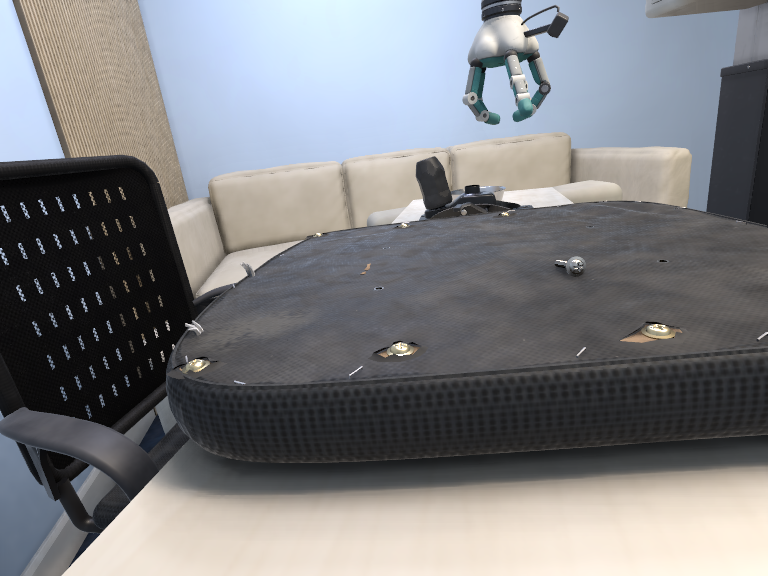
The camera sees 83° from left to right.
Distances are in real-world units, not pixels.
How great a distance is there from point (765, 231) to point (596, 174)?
2092 millimetres

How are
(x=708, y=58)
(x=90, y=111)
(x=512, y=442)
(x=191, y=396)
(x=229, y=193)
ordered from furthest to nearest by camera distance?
(x=708, y=58) → (x=229, y=193) → (x=90, y=111) → (x=191, y=396) → (x=512, y=442)

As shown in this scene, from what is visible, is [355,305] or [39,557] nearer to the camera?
[355,305]

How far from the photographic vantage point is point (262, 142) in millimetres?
2474

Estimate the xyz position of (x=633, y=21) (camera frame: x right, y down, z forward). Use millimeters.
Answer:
(1502, -1604, 2615)

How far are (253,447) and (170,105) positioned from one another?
2.587m

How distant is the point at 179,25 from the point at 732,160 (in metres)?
2.489

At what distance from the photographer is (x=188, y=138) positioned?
2.406 m

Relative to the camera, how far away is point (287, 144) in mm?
2498

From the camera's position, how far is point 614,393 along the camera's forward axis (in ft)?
0.743

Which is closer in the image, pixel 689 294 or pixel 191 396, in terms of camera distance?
pixel 191 396

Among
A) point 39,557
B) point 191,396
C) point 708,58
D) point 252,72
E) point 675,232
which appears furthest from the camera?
point 708,58

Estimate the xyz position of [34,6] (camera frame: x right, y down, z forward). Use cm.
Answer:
(-102.5, -82.5, 127.4)

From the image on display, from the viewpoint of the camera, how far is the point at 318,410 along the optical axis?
24.0 cm

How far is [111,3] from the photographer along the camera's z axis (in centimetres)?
184.7

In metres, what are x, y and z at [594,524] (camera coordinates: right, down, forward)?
(0.103, 0.116, 0.213)

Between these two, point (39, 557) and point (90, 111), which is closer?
point (39, 557)

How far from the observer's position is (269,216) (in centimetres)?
226.4

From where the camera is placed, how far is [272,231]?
90.20 inches

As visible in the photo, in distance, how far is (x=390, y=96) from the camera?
8.247 ft

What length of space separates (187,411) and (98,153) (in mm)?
1612

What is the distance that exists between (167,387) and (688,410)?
0.307m

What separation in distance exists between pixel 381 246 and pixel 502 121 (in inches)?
95.79
